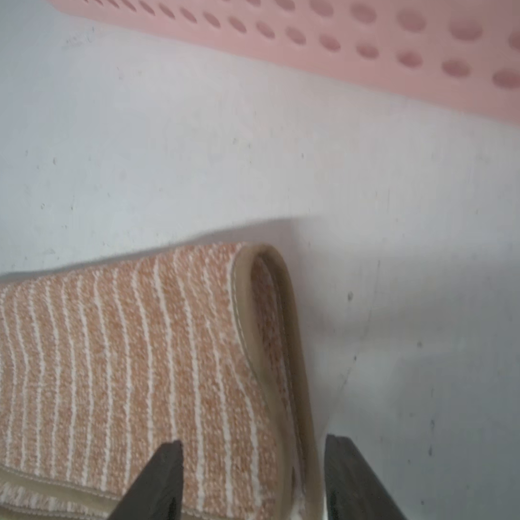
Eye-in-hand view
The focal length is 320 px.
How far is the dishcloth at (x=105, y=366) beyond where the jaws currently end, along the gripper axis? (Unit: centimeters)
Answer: 5.7 cm
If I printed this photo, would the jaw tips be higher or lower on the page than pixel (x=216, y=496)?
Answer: higher
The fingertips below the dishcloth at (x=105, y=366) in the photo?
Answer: yes
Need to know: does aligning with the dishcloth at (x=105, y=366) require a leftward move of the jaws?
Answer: yes
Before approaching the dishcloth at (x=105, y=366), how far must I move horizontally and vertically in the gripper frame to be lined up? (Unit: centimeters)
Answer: 5.8 cm to the left and 2.5 cm down
